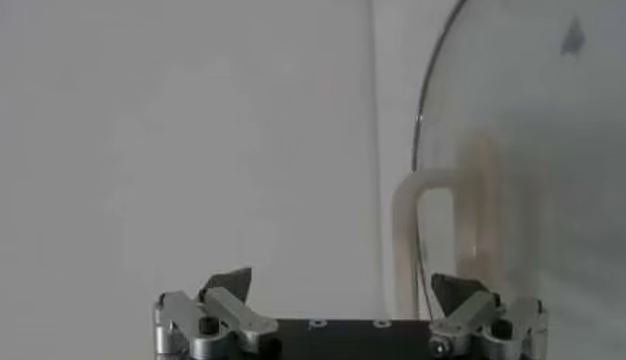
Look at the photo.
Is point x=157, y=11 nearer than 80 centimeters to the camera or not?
yes

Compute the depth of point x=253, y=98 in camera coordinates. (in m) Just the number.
0.418

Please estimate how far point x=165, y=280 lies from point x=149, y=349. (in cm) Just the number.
7.4

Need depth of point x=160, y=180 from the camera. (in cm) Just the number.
41.9

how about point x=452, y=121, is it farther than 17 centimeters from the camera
yes

